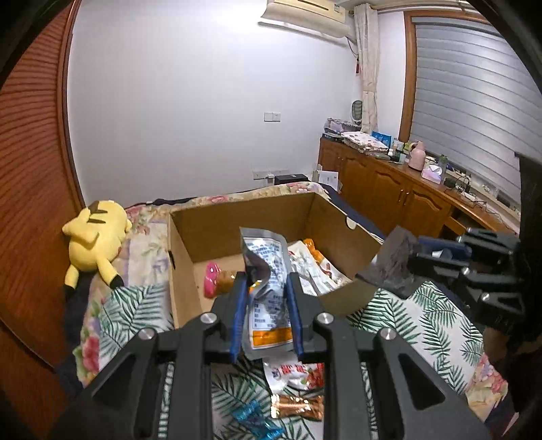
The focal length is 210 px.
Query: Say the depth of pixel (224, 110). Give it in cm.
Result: 165.8 cm
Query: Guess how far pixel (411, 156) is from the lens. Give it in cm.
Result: 137.3 cm
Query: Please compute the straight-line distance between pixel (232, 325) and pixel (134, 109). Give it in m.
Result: 1.969 m
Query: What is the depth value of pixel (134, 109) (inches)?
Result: 51.5 in
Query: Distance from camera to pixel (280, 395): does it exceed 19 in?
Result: nope
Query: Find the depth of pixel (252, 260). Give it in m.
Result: 0.122 m
